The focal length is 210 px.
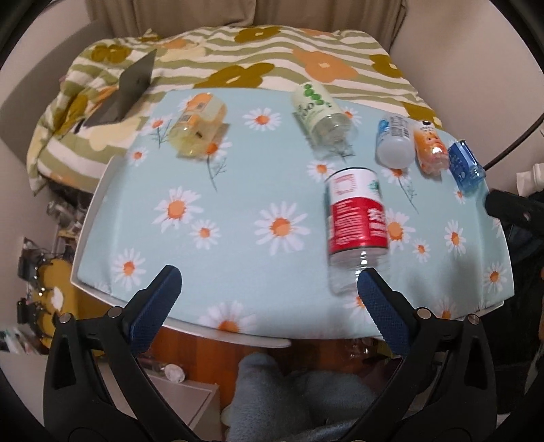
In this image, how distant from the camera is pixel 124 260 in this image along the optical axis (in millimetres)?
216

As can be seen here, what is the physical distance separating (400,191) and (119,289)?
414mm

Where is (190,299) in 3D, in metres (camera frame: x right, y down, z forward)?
(-0.088, 0.099, 0.204)

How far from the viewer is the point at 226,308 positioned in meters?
0.20

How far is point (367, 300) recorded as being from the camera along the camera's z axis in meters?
0.10

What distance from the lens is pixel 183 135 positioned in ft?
0.80

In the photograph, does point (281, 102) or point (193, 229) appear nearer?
point (193, 229)

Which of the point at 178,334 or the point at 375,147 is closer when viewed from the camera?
the point at 375,147

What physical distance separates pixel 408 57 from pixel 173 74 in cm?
133.6

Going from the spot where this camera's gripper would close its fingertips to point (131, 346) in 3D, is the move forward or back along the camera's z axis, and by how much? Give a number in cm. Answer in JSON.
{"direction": "back", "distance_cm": 7.9}

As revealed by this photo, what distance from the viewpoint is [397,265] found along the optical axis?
22.6 cm

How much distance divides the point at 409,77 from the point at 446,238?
1.21 m

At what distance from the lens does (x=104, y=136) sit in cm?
55.9

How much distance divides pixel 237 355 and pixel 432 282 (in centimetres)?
87.5

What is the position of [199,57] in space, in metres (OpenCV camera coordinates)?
(-0.335, -0.712, 0.759)

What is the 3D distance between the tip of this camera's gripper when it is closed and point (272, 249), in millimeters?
104

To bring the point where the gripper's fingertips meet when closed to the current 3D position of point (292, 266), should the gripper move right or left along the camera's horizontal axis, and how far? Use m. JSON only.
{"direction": "right", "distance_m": 0.024}

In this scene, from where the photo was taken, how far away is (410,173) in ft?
0.95

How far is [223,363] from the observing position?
747 millimetres

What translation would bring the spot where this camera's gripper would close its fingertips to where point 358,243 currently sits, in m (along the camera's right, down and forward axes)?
(0.082, -0.002, 0.051)

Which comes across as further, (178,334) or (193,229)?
(178,334)

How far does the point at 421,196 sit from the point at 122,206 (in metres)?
0.45

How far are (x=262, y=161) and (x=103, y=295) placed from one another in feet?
0.93

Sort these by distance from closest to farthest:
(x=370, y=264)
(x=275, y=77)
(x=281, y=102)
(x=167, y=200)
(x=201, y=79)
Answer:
(x=370, y=264)
(x=167, y=200)
(x=281, y=102)
(x=275, y=77)
(x=201, y=79)

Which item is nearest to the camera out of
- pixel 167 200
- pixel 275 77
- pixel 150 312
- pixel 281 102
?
pixel 150 312

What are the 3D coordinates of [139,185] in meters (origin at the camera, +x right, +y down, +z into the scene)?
(-0.191, -0.033, 0.262)

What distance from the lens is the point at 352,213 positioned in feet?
0.64
